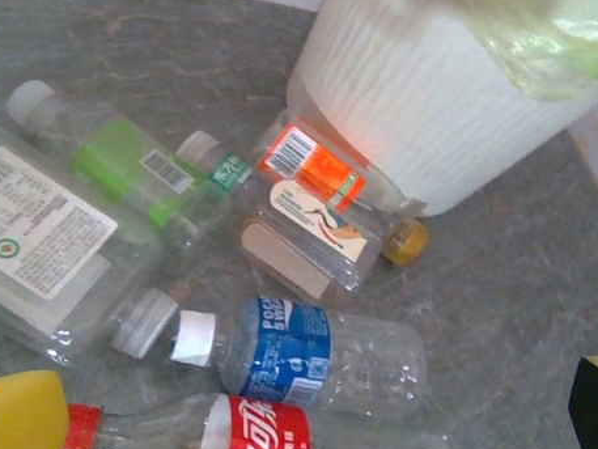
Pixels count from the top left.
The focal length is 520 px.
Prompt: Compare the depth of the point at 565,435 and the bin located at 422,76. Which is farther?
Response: point at 565,435

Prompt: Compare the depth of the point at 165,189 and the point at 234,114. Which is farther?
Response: point at 234,114

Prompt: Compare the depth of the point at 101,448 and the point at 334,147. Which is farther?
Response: point at 334,147

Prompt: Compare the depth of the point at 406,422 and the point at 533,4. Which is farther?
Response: point at 406,422

